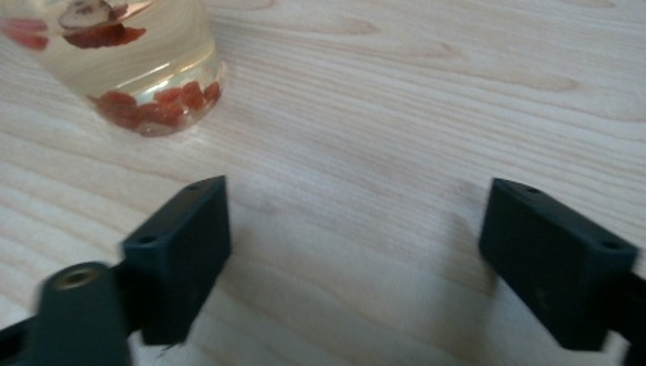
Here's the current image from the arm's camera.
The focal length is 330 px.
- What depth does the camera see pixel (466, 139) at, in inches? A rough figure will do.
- 5 inches
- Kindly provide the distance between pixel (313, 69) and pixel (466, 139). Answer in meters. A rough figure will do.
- 0.07 meters
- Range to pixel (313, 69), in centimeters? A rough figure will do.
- 13 centimeters
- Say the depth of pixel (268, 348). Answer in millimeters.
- 89 millimeters
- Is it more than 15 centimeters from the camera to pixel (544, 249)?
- no
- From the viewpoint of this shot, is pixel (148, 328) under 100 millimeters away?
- yes
